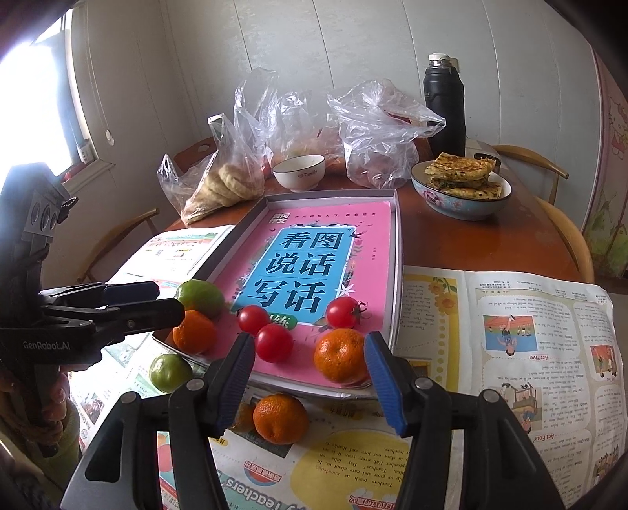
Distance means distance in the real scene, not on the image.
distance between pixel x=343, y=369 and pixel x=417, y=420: 8.9 centimeters
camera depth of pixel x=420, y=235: 30.5 centimeters
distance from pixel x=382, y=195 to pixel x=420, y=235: 8.8 centimeters
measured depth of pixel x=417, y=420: 6.1 centimeters
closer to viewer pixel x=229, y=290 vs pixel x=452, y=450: pixel x=452, y=450
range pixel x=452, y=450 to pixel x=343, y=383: 10.2 centimeters
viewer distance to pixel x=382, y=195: 34.5 centimeters
